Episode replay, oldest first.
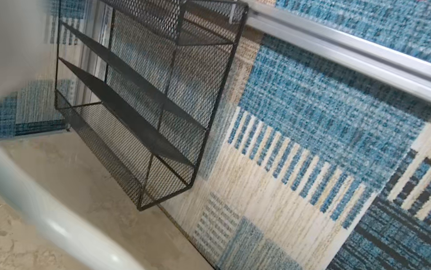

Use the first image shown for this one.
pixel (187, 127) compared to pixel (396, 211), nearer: pixel (396, 211)
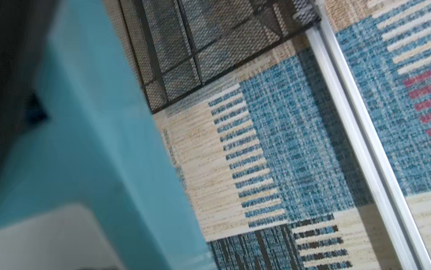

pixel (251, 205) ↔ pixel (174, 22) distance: 0.32m
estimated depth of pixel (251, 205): 0.50m
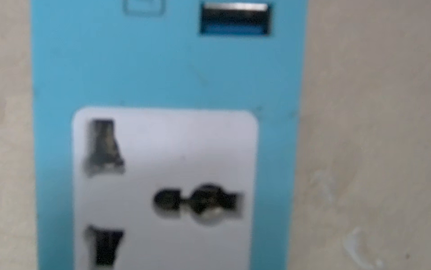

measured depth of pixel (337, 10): 0.11m
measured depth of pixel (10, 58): 0.09m
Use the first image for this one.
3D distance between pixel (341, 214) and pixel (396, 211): 0.06m
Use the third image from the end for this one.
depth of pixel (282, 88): 0.45m
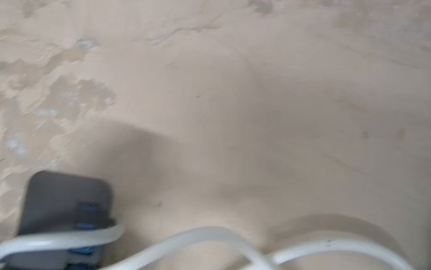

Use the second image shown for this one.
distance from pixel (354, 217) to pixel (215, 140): 0.22m
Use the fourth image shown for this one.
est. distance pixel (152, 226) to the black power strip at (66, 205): 0.07m
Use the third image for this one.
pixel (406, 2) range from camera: 0.12m
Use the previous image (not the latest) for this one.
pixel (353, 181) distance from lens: 0.11m
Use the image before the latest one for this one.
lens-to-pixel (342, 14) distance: 0.11m
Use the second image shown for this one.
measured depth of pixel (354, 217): 0.45m
